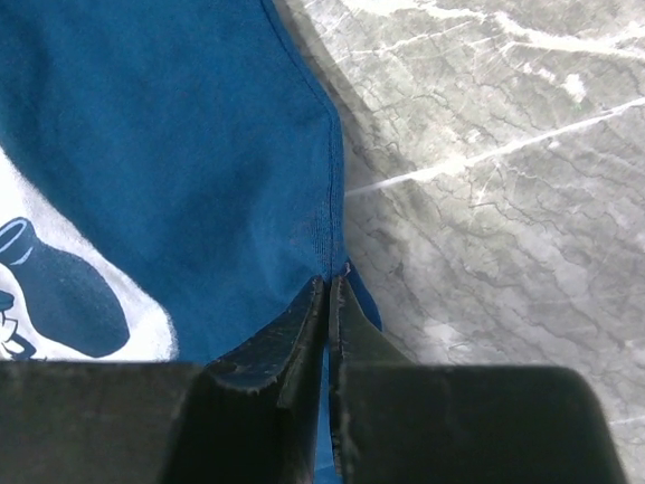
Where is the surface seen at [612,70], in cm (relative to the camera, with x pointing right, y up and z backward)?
(8.9, 5.2, -12.8)

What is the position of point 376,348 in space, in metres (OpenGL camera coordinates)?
(0.011, -0.021, -0.086)

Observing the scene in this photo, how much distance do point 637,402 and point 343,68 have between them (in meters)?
0.173

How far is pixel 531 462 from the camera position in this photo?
2.9 cm

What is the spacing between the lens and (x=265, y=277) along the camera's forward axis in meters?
0.189

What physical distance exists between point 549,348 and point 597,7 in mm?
123

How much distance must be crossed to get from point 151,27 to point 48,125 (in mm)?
59

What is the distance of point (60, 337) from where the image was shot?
221 mm

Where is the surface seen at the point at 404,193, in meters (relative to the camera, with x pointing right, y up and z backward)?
(0.031, 0.019, -0.168)

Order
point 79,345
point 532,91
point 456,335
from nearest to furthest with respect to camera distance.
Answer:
point 532,91 → point 456,335 → point 79,345

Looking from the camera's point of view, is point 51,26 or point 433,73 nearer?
point 433,73

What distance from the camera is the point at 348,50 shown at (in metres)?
0.153

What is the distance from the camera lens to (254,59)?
6.23 inches

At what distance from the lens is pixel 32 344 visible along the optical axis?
22.9cm

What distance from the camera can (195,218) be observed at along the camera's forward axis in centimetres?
18.6

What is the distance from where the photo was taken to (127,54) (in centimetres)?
16.8

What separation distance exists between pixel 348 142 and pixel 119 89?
92 mm

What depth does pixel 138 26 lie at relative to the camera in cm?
16.3

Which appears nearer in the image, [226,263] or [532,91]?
[532,91]

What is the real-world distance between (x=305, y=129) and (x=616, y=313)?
0.441 ft

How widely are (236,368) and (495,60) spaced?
4.88 inches

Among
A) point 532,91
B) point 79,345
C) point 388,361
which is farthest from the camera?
point 79,345

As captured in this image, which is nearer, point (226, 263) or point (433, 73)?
point (433, 73)
